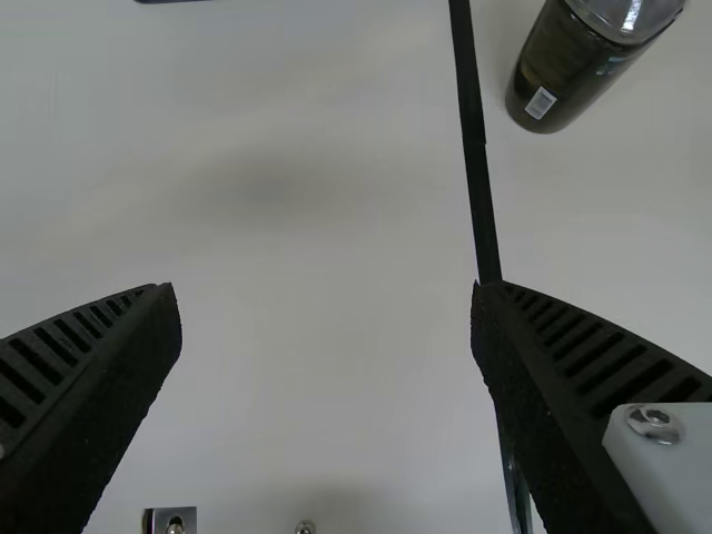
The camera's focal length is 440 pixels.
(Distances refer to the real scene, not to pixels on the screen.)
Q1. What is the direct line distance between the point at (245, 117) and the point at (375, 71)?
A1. 0.117 m

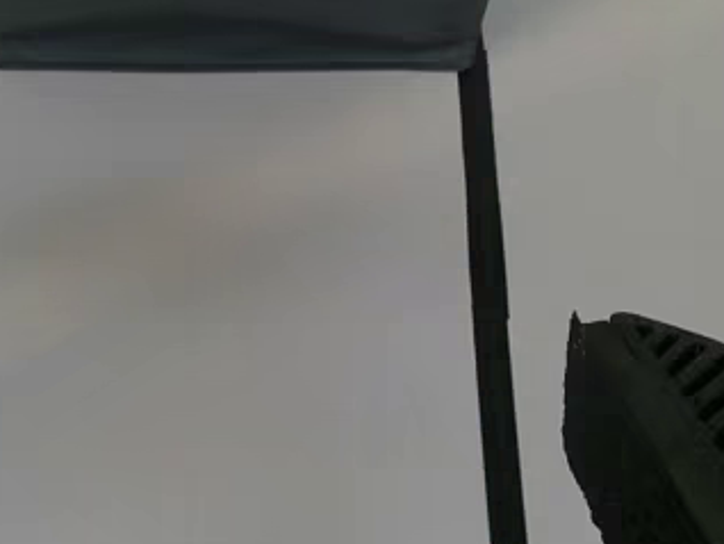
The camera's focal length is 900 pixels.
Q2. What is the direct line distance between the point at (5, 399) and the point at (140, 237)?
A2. 0.108 m

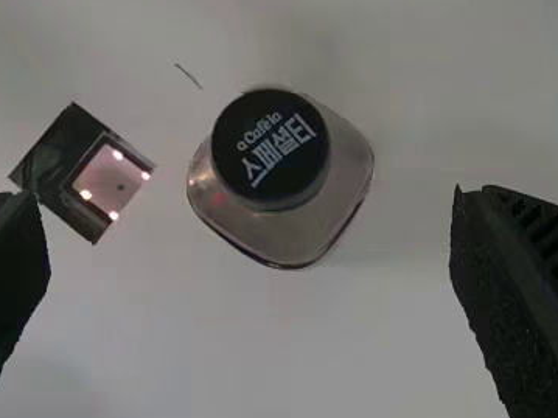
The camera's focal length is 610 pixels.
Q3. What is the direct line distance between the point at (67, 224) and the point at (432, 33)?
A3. 0.247 m

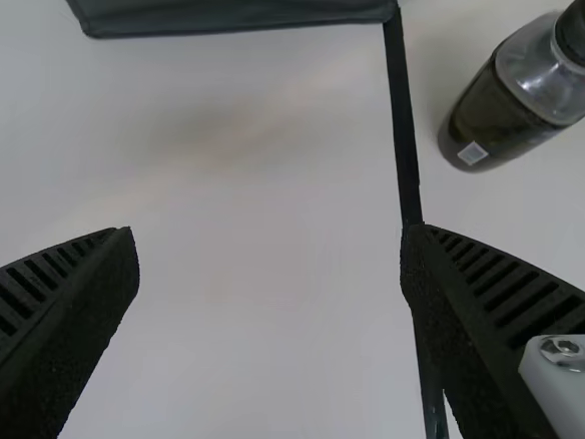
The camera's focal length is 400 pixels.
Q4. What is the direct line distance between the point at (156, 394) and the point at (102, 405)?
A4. 0.042 m

